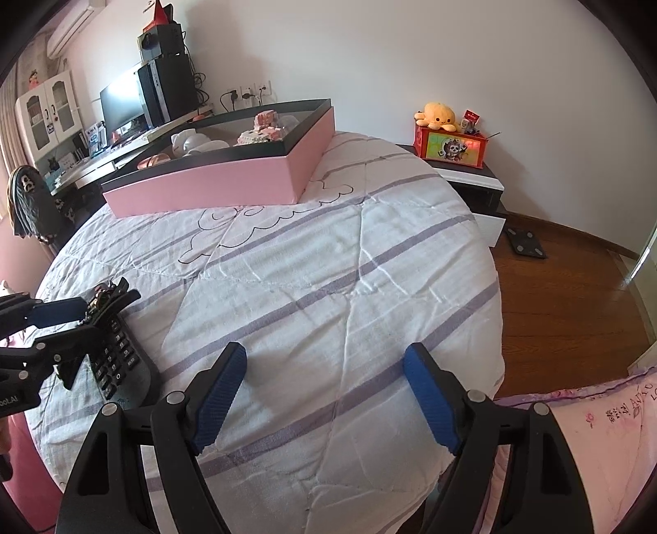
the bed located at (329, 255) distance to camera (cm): 16.4
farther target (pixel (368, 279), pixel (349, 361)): pixel (368, 279)
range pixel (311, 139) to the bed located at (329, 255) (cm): 15.3
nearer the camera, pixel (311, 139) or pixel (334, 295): pixel (334, 295)
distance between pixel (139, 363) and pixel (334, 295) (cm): 11.8
